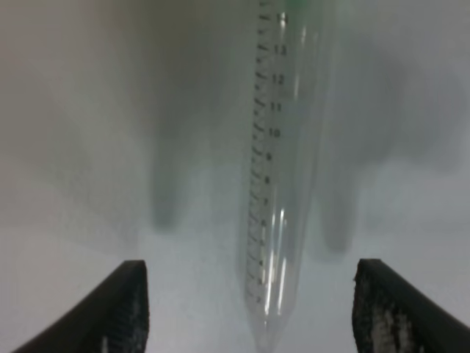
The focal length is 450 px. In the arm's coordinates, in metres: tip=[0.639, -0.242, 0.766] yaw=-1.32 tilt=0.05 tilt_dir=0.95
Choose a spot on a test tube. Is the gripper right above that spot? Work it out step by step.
Test tube: at (283, 184)
Where the gripper would land: (244, 246)
Gap right in the picture ≈ 0.012 m
Gap up in the picture ≈ 0.022 m
Picture right, in the arm's axes = (cos(yaw), sin(yaw)) = (cos(-1.32), sin(-1.32)) = (0.248, -0.969)
Picture up, in the arm's axes = (-sin(yaw), cos(yaw)) = (0.969, 0.248)
Move = gap right × picture right + gap up × picture up = 0.012 × (0.248, -0.969) + 0.022 × (0.969, 0.248) = (0.024, -0.006) m
Target = tip + move = (0.639, -0.242) + (0.024, -0.006) = (0.663, -0.248) m
Distance to move = √(0.024² + (-0.006)²) = 0.025 m
Lined up (within 0.02 m)? 0.025 ≥ 0.02, so no
